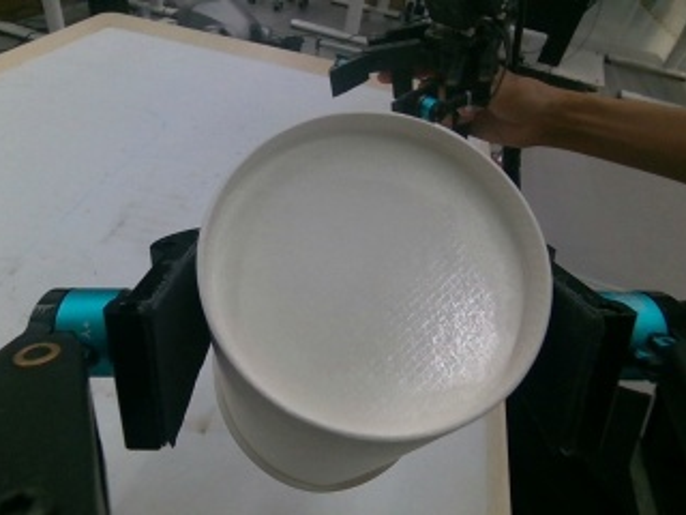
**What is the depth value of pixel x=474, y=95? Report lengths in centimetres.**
34.8cm.

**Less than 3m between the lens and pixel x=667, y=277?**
Yes.

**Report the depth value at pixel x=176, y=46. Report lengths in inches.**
23.0in.

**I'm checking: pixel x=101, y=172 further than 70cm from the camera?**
No.

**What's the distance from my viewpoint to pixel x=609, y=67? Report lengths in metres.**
3.030m.

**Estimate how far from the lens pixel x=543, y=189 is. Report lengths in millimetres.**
1771mm.

